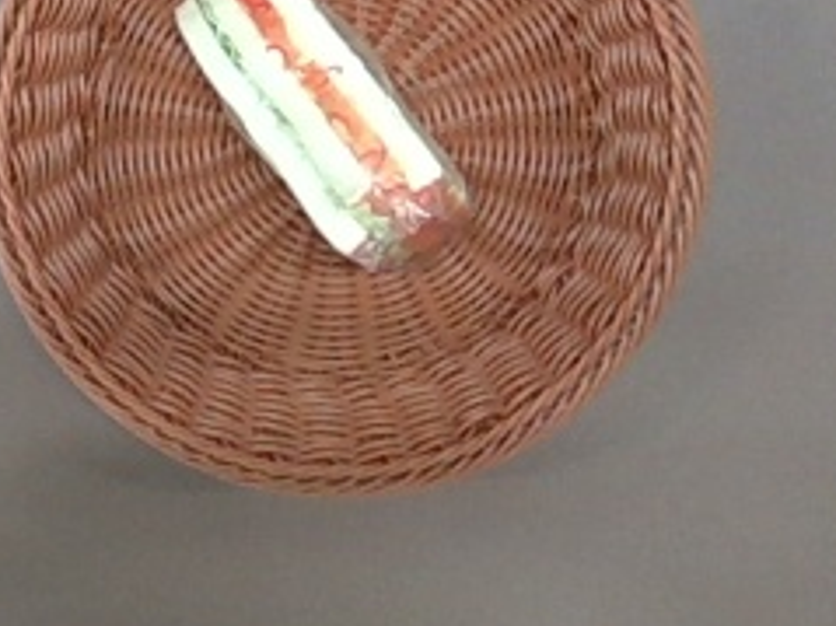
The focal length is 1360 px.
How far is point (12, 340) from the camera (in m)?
0.616
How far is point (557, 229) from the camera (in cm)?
58.8
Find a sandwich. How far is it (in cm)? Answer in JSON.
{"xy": [316, 110], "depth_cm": 49.5}
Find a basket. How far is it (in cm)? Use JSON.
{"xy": [78, 201], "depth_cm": 58.2}
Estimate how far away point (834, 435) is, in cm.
61.9
